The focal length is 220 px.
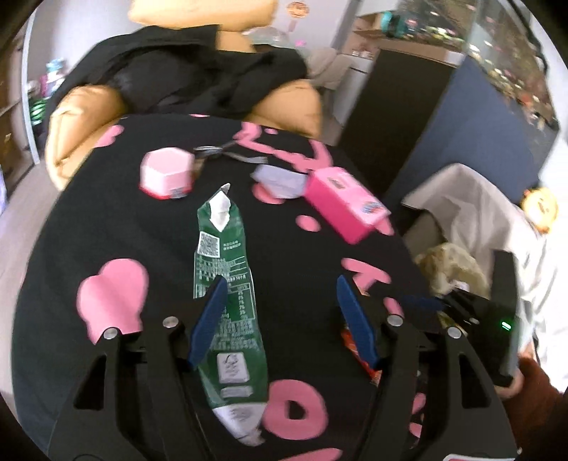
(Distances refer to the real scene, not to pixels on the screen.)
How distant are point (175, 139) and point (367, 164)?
0.58 m

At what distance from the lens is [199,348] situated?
69mm

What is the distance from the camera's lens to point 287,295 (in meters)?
0.20

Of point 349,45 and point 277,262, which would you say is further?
point 349,45

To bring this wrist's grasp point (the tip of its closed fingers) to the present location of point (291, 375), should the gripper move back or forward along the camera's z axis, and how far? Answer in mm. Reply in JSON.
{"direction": "forward", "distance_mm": 20}

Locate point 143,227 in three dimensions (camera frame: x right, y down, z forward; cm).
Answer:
(-14.3, 0.1, 19.4)

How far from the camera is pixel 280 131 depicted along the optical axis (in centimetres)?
46.6

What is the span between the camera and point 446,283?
272 millimetres

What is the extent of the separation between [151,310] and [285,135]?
0.43 meters

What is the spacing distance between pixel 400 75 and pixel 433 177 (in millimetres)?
335

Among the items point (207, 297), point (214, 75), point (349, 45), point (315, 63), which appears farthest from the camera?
point (349, 45)

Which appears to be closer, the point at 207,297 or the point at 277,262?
the point at 207,297

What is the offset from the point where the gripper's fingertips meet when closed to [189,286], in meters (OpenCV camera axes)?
(-0.081, 0.018, 0.044)

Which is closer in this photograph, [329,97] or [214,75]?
[214,75]

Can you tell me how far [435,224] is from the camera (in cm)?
51.7

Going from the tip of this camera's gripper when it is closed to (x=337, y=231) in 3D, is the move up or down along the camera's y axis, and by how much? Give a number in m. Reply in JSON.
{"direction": "up", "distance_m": 0.028}

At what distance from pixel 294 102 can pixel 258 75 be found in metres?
0.12

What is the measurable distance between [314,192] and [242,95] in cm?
36.4

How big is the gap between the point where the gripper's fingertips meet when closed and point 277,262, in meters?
0.10

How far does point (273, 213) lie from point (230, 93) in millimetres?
414

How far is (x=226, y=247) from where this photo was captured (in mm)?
142

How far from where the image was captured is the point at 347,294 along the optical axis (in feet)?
0.32

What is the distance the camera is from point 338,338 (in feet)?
0.62

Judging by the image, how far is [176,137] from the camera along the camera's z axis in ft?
1.05

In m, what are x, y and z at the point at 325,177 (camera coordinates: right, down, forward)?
(0.060, -0.067, 0.291)

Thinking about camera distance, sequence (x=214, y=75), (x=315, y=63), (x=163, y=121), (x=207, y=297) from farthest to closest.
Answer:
(x=315, y=63)
(x=214, y=75)
(x=163, y=121)
(x=207, y=297)

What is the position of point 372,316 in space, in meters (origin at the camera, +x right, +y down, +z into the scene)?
(0.037, 0.037, 0.078)
